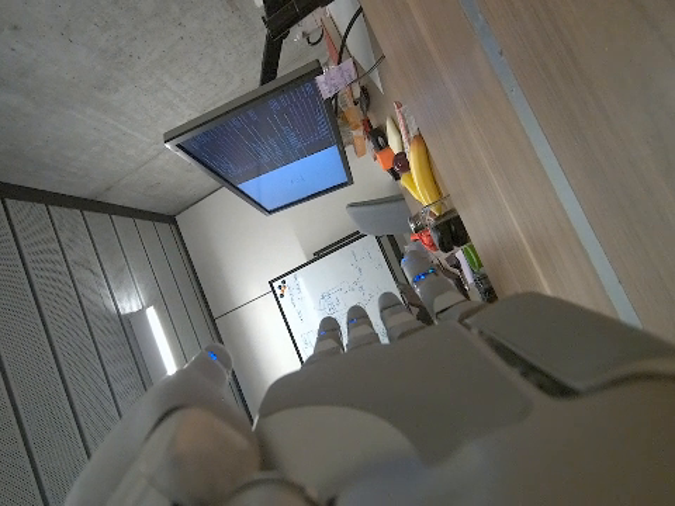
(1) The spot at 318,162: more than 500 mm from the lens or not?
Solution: Yes.
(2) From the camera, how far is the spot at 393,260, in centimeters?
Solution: ~203.5 cm.
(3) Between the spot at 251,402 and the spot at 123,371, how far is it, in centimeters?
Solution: ~108.7 cm.
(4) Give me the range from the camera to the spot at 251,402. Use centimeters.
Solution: ~232.3 cm.
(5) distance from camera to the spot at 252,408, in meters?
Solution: ~2.322 m.
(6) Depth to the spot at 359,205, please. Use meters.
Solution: ~1.451 m.
